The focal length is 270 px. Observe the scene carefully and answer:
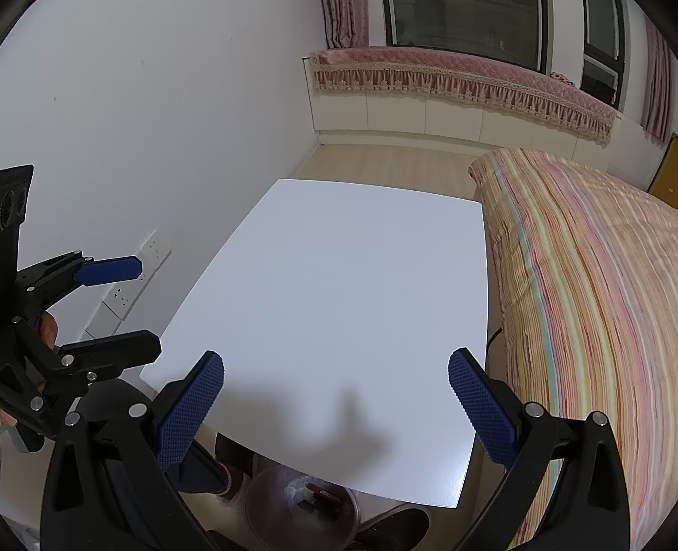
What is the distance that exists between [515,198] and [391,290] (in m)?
0.501

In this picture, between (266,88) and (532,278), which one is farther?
(266,88)

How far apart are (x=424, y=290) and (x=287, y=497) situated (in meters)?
0.576

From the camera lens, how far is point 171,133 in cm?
58.1

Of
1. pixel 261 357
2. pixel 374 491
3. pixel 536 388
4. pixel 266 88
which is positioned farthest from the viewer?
pixel 266 88

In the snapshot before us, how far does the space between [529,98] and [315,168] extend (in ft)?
4.356

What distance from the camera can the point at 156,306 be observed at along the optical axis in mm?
640

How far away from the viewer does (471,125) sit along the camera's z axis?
126.6 cm

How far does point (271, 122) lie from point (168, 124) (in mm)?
604

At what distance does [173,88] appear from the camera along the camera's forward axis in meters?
0.528

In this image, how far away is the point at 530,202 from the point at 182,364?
722mm

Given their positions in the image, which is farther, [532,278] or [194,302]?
[532,278]

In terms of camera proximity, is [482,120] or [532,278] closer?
[532,278]

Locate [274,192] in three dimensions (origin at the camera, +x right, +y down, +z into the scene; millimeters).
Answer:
(-108, -139, 432)

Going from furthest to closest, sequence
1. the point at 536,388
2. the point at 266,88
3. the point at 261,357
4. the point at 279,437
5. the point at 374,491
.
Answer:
the point at 266,88
the point at 536,388
the point at 261,357
the point at 279,437
the point at 374,491

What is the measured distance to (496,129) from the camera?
1.219 metres

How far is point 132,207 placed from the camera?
52.0 centimetres

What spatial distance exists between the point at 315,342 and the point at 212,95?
2.893ft

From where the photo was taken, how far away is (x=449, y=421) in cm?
19.0

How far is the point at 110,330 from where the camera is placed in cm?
48.1

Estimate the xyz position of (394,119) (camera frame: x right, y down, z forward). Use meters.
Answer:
(0.326, -0.916, 1.392)

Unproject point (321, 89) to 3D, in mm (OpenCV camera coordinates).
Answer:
(-100, -1090, 1325)

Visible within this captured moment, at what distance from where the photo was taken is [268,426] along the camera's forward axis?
0.667 feet
